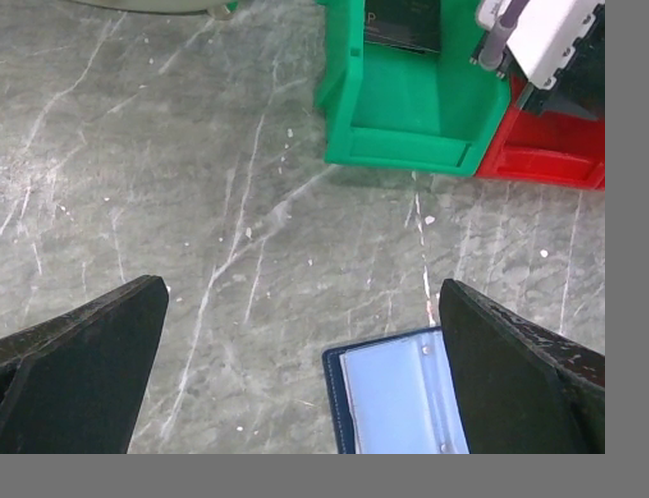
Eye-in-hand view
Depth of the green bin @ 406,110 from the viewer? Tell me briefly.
Roughly 0.41 meters.
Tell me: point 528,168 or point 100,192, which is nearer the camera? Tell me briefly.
Should be point 100,192.
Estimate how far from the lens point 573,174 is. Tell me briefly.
About 0.40 meters.
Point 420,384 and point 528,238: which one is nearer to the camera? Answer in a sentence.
Point 420,384 is closer.
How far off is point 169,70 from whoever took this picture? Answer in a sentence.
It's 0.36 meters away.
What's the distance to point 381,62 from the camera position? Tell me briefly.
Close to 0.41 meters.
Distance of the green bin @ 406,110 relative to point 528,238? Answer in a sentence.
I'd say 0.15 meters.
